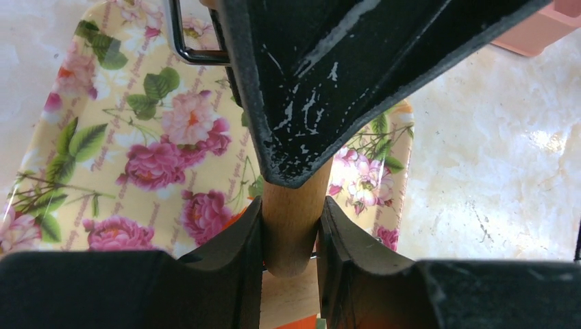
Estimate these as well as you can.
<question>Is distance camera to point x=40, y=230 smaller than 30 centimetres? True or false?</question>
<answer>true</answer>
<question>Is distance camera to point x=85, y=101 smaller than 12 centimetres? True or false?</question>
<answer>false</answer>
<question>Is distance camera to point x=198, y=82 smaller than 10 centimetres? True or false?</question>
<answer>false</answer>
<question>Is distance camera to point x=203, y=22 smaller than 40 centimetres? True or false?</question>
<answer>true</answer>
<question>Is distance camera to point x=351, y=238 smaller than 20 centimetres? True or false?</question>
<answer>true</answer>
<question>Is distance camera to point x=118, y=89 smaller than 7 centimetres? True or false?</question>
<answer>false</answer>
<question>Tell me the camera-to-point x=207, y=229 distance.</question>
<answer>17.6 centimetres</answer>
